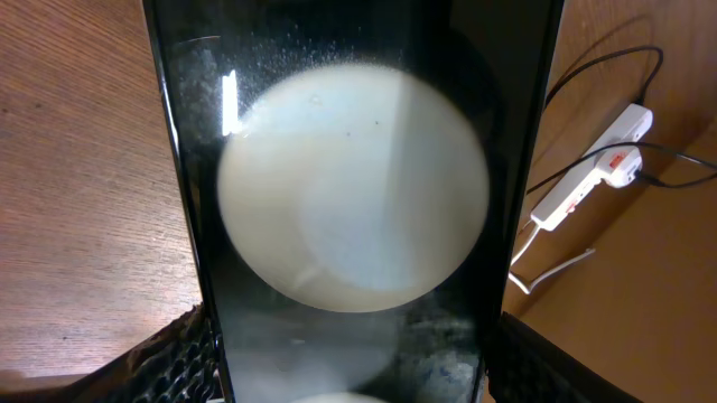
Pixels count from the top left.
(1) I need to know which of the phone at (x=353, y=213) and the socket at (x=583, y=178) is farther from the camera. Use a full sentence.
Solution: Between the phone at (x=353, y=213) and the socket at (x=583, y=178), the more distant from the lens is the socket.
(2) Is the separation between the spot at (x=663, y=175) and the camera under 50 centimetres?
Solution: No
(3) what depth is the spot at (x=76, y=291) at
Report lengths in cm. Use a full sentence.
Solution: The spot at (x=76, y=291) lies at roughly 23 centimetres from the camera.
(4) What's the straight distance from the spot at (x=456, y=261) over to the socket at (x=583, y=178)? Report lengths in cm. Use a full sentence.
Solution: The distance from the spot at (x=456, y=261) to the socket at (x=583, y=178) is 52 centimetres.
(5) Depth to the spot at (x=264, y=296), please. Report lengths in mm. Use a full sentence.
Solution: The z-distance from the camera to the spot at (x=264, y=296) is 83 millimetres.
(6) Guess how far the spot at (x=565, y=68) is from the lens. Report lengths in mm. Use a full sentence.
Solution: The range from the camera to the spot at (x=565, y=68) is 370 millimetres.
